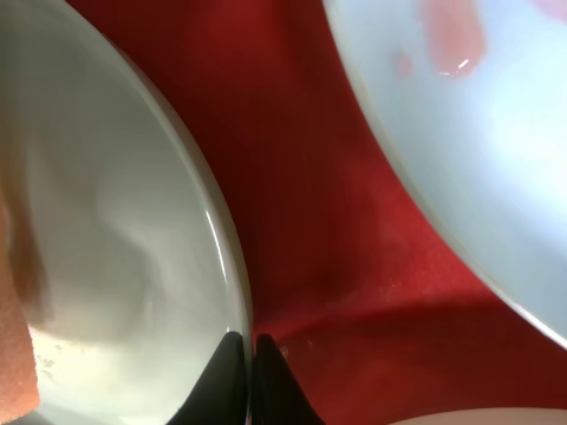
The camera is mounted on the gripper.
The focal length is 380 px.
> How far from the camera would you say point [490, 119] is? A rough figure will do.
~8 centimetres.
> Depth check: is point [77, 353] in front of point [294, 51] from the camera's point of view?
No.
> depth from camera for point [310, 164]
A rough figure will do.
~9 centimetres.
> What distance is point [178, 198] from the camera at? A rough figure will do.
~10 centimetres.
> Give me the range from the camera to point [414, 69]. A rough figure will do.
~8 centimetres.
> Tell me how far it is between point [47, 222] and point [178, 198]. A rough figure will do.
~5 centimetres.
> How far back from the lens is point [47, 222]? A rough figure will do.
~12 centimetres.
